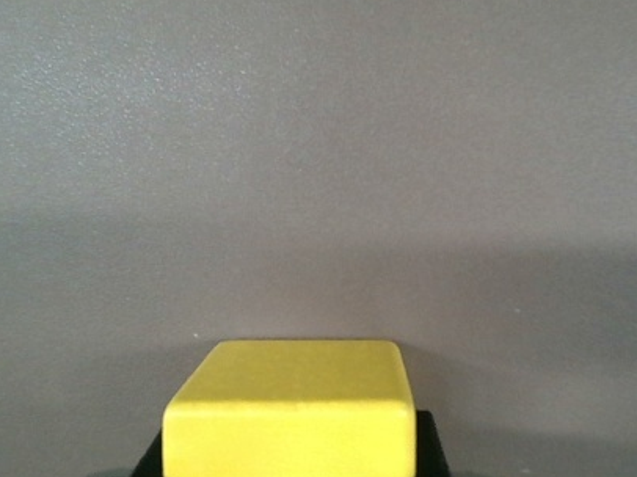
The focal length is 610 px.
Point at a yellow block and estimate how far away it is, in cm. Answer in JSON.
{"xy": [291, 433], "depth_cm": 12.1}
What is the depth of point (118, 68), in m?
0.162
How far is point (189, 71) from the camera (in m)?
0.161
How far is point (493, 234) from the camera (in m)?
0.158
